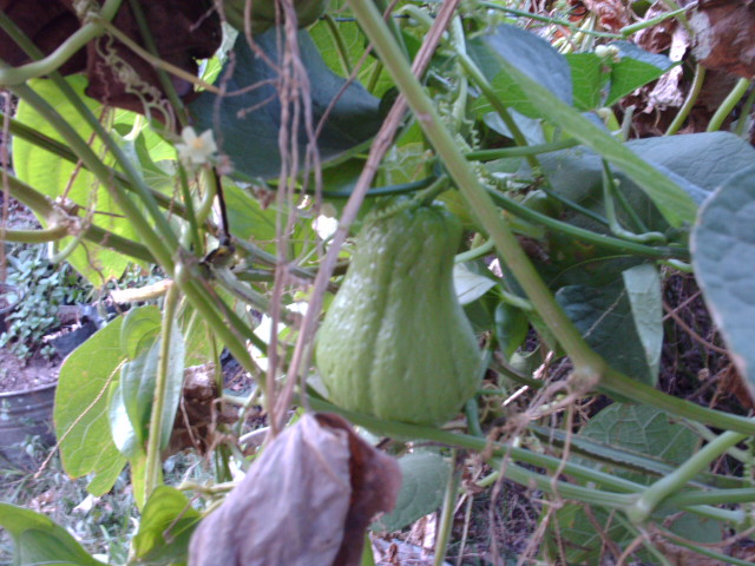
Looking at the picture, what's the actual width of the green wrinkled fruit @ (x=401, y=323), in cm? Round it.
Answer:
Around 8 cm, I'd say.
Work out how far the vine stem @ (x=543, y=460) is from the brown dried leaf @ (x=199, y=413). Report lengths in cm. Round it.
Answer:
About 32 cm.
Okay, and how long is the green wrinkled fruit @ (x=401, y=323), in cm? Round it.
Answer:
That's around 12 cm.
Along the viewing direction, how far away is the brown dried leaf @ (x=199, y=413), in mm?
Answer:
The depth is 784 mm.
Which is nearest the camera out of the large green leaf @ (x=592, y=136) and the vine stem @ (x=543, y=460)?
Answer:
Should be the large green leaf.
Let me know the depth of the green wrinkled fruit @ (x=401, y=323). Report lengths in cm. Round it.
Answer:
The depth is 54 cm.
